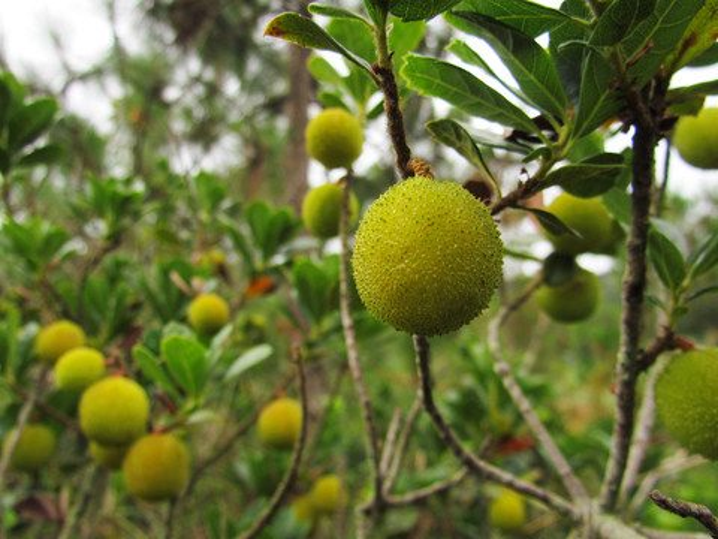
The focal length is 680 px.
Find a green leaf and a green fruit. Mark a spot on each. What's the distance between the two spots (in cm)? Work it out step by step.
Green leaf: pixel (464, 92), depth ≈ 10.2 cm
Green fruit: pixel (427, 256), depth ≈ 8.6 cm
Gap in the image plane ≈ 2.6 cm
Depth gap = 10.2 − 8.6 = 1.6 cm
Total distance = √(gap in the image plane² + depth gap²) = √(2.6² + 1.6²) = 3.1 cm
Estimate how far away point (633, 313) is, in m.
0.10
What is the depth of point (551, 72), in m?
0.10
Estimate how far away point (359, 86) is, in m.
0.13
